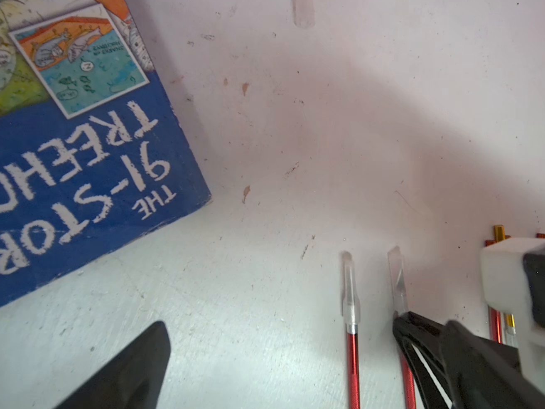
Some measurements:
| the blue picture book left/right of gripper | Left. |
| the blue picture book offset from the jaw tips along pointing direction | 0.05 m. |
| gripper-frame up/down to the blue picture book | Up 0.04 m. |
